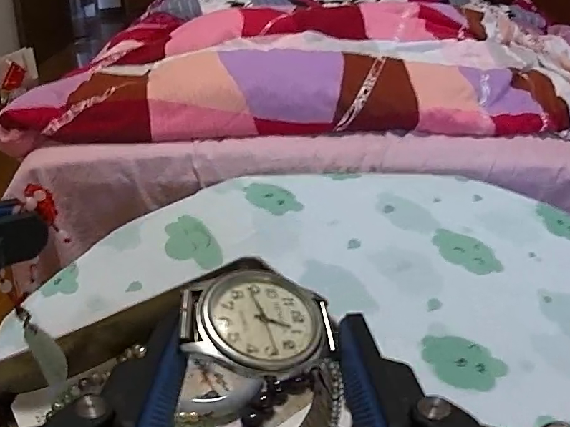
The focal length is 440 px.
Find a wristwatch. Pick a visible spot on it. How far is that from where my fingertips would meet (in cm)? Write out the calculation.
Where the fingertips would meet: at (261, 334), depth ≈ 12.9 cm
Wristwatch: at (257, 324), depth ≈ 11.3 cm
Forward = object depth - fingertip depth = 11.3 - 12.9 = -1.6 cm
Right of the fingertips ≈ -0.1 cm
Down from the fingertips ≈ -0.7 cm
Total distance = √(forward² + right² + down²) = √((-1.6)² + (-0.1)² + (-0.7)²) = 1.7 cm
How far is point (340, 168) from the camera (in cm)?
84.7
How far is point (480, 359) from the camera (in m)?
0.271
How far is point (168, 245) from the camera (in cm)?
36.9
